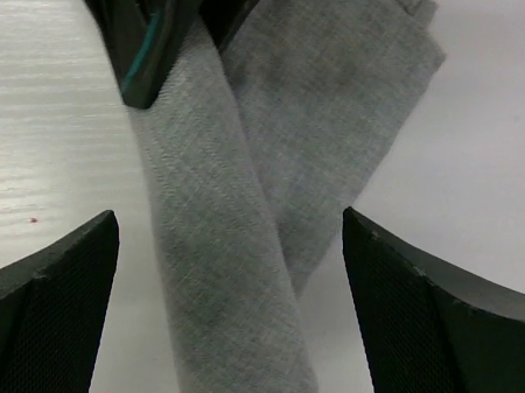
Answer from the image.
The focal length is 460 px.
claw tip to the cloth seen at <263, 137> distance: 2.2 in
